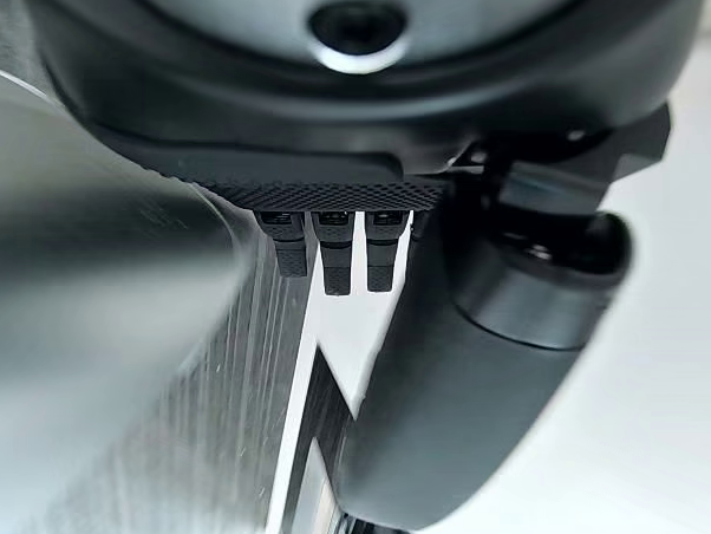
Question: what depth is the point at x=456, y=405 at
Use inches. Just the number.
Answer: 2.6

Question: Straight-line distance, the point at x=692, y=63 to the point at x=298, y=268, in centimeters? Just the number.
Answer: 19.2

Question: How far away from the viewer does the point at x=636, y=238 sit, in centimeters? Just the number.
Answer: 16.4

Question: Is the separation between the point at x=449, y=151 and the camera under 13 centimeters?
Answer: Yes.

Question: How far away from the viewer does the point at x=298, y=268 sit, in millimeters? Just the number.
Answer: 161

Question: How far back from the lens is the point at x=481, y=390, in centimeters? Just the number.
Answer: 6.2

